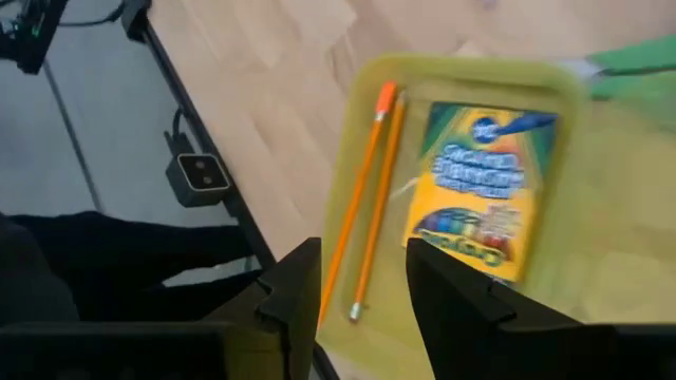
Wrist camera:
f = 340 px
the orange pencil at (399,106) distance to camera: 0.251 m
left/right shift for the orange pencil at (399,106): Right 0.036 m
Vertical fingertip aim correction toward the orange pencil at (399,106) (wrist cam): Up
